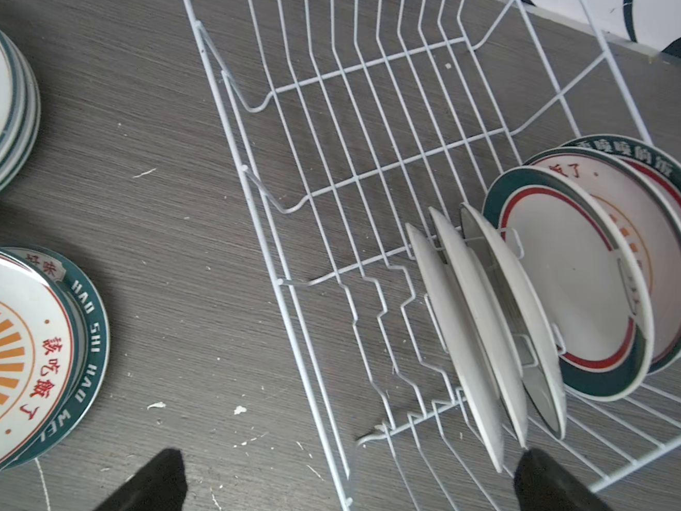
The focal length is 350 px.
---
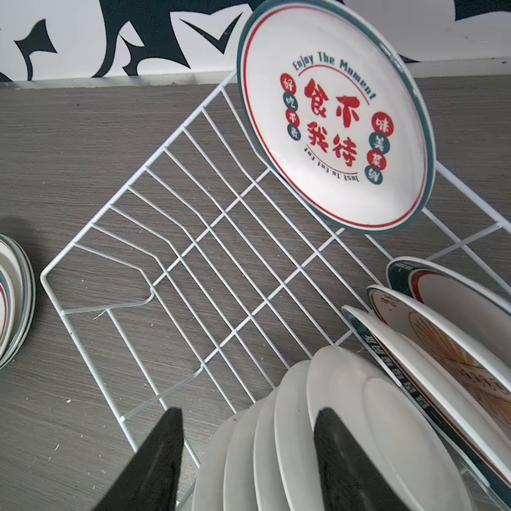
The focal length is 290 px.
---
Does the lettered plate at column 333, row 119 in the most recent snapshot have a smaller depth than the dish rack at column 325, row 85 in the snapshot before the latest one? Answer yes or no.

yes

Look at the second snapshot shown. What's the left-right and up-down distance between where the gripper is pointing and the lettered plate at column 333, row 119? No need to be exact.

2 inches right and 3 inches up

